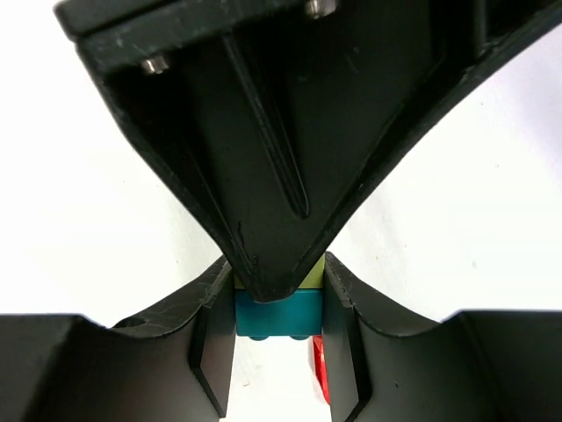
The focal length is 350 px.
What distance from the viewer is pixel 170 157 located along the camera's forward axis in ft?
0.234

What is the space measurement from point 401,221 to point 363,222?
0.105ft

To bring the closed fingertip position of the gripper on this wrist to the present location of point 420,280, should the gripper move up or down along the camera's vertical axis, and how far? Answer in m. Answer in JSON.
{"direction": "down", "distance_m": 0.036}

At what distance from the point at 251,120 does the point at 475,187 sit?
0.271 metres

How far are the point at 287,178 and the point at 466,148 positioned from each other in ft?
0.856

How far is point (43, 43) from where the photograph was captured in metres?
0.266

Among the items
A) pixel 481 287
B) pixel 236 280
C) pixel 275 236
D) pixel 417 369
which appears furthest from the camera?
pixel 481 287

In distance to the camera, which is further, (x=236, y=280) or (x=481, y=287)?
(x=481, y=287)

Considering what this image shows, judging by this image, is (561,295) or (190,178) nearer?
(190,178)

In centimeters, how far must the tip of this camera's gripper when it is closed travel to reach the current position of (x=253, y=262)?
5.5

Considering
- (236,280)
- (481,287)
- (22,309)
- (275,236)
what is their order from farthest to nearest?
(481,287) → (22,309) → (236,280) → (275,236)

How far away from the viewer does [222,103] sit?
0.225 feet

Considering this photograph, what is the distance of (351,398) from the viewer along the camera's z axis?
76 millimetres

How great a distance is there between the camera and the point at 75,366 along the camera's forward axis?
0.039 m

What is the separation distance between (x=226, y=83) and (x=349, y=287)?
6.4 cm

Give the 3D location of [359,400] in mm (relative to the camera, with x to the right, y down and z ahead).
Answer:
(16, 38, 68)

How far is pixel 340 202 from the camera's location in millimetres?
82

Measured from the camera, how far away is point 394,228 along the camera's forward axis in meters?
0.277

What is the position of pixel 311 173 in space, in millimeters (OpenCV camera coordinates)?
(8, -8, 78)

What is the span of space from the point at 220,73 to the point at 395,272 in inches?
9.75

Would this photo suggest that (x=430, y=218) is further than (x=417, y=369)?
Yes

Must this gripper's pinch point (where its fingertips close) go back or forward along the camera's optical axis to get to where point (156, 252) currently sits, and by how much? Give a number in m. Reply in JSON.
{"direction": "forward", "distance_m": 0.116}

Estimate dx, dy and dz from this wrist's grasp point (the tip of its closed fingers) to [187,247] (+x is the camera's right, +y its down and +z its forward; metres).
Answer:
(-0.070, 0.008, 0.117)

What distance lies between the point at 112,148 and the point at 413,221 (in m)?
0.244

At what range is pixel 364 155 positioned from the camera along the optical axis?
0.075 m

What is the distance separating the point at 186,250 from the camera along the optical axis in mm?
266

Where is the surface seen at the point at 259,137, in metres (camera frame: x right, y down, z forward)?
(-0.004, -0.015, 0.072)
